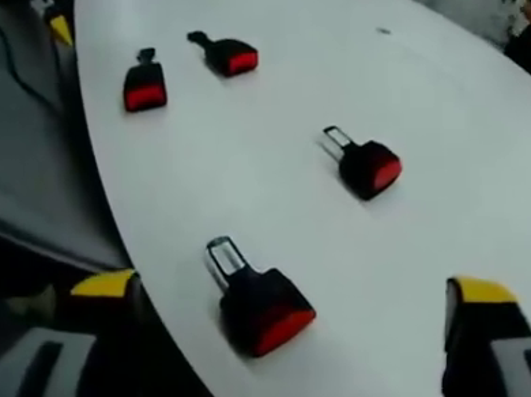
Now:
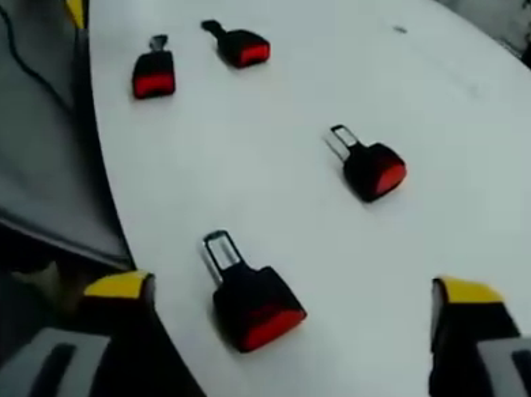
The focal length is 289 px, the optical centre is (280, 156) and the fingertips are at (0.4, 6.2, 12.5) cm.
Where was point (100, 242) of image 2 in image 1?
[99, 254]
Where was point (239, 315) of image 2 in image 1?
[248, 320]
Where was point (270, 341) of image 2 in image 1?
[281, 344]
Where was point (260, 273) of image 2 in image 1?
[266, 276]
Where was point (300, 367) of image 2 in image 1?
[312, 369]
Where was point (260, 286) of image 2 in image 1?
[267, 288]
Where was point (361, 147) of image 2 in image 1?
[355, 146]
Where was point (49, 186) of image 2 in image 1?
[46, 200]
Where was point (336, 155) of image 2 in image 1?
[331, 156]
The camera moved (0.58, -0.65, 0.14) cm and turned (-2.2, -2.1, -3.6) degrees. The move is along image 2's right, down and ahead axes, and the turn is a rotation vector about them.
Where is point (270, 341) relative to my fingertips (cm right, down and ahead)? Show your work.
In image 1: (281, 344)
Lens distortion: noticeable, but triangulation still works here
Corrected for the turn = (281, 344) rotated by (2.2, 2.1, 3.6) degrees = (280, 329)
Shift in y = 329 - 341 = -12 px
Pixels from centre = 329 - 156 = 173 px
Depth = (focal length · move down - pixels from centre · move ahead) / shift = (289 · (-0.65) - 173 · 0.14) / (-12) = (-187.85 - 24.22) / (-12) = -212.07 / (-12) = 17.7 cm
Right of the camera ≈ -0.7 cm
Down from the camera ≈ 13.4 cm
From the fingertips = (right, down, depth) - fingertips = (-0.7, 13.4, 17.7) - (0.4, 6.2, 12.5) = (-1.1, 7.2, 5.2) cm
Between the fingers? no
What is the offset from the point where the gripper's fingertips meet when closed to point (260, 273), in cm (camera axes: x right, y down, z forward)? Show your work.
In image 1: (266, 276)
Lens distortion: small
Corrected for the turn = (266, 276) rotated by (2.2, 2.1, 3.6) degrees = (270, 262)
Shift in y = 262 - 273 = -11 px
Pixels from centre = 262 - 156 = 106 px
Depth = (focal length · move down - pixels from centre · move ahead) / shift = (289 · (-0.65) - 106 · 0.14) / (-11) = (-187.85 - 14.84) / (-11) = -202.69 / (-11) = 18.4 cm
Right of the camera ≈ -1.4 cm
Down from the camera ≈ 8.0 cm
From the fingertips = (right, down, depth) - fingertips = (-1.4, 8.0, 18.4) - (0.4, 6.2, 12.5) = (-1.8, 1.8, 5.9) cm
Between the fingers? no
